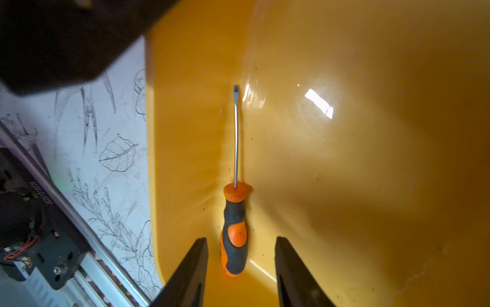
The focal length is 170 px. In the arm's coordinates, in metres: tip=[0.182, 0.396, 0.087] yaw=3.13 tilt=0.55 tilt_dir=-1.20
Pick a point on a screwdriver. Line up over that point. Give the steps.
Screwdriver: at (233, 240)
Spot straight below the gripper: (255, 216)
Gap right in the picture ≈ -0.017 m
Gap up in the picture ≈ -0.016 m
Picture right, in the arm's axes = (cos(yaw), sin(yaw)) = (cos(3.13), sin(3.13)) = (-1.000, 0.012)
Picture up, in the arm's axes = (-sin(yaw), cos(yaw)) = (-0.012, -1.000)
Move = gap right × picture right + gap up × picture up = -0.017 × (-1.000, 0.012) + (-0.016) × (-0.012, -1.000) = (0.017, 0.016) m
New position = tip + move = (0.182, 0.396) + (0.017, 0.016) = (0.199, 0.412) m
Distance to move = √(0.017² + 0.016²) = 0.023 m
Already lined up (within 0.02 m)? 0.023 ≥ 0.02, so no
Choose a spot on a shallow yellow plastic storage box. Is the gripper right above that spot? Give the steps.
Shallow yellow plastic storage box: at (366, 171)
Spot straight below the gripper: (255, 216)
Gap right in the picture ≈ 0.072 m
Gap up in the picture ≈ 0.040 m
Picture right, in the arm's axes = (cos(yaw), sin(yaw)) = (cos(3.13), sin(3.13)) = (-1.000, 0.012)
Picture up, in the arm's axes = (-sin(yaw), cos(yaw)) = (-0.012, -1.000)
Move = gap right × picture right + gap up × picture up = 0.072 × (-1.000, 0.012) + 0.040 × (-0.012, -1.000) = (-0.072, -0.039) m
New position = tip + move = (0.182, 0.396) + (-0.072, -0.039) = (0.110, 0.357) m
Distance to move = √((-0.072)² + (-0.039)²) = 0.082 m
Lined up (within 0.02 m)? 0.082 ≥ 0.02, so no
